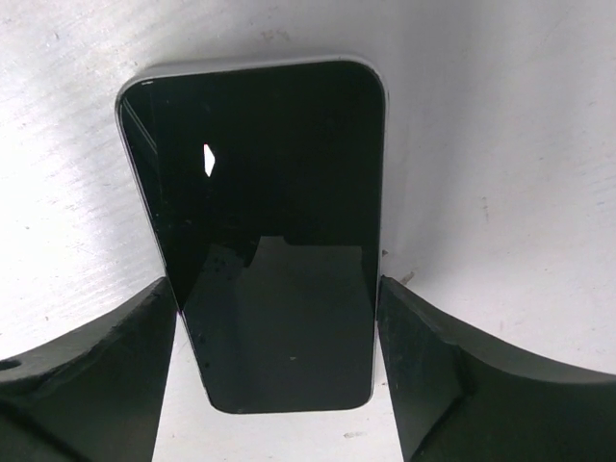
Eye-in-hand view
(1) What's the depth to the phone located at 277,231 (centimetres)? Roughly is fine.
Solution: Its depth is about 12 cm.
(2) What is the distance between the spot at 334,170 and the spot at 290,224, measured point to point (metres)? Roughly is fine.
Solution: The distance is about 0.02 m.
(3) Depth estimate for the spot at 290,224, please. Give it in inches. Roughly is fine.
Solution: Roughly 5 in.
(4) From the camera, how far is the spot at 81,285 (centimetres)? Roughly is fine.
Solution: The spot at 81,285 sits about 15 cm away.
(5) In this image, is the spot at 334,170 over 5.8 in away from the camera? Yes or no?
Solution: no
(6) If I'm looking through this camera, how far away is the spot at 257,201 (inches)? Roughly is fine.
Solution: Roughly 5 in.
